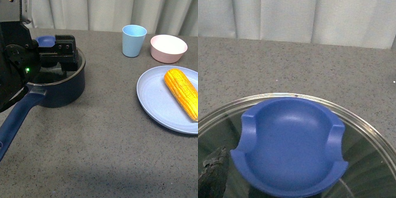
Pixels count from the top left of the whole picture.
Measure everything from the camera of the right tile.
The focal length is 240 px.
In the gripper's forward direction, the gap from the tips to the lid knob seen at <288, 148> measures 0.7 inches.
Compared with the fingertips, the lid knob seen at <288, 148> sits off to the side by 0.7 inches left.
